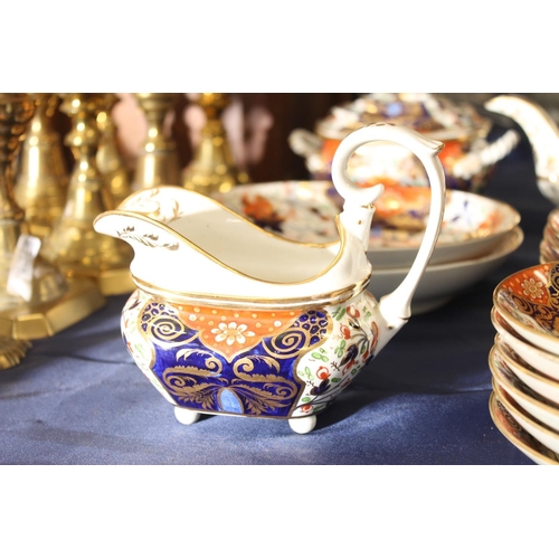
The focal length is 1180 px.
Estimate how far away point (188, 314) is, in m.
0.54
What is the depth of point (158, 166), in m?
0.80
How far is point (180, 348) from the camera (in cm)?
53.9
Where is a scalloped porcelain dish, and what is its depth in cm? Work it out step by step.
Position in the image: (387, 221)
Edges: (212, 195), (510, 230)
Size in the image = sqrt((510 - 212)^2 + (230 - 195)^2) = 300 px
Physical size: about 19.0 cm
Distance from the camera = focal length * physical size / size in the image = 1180 * 19.0 / 300 = 74.7 cm
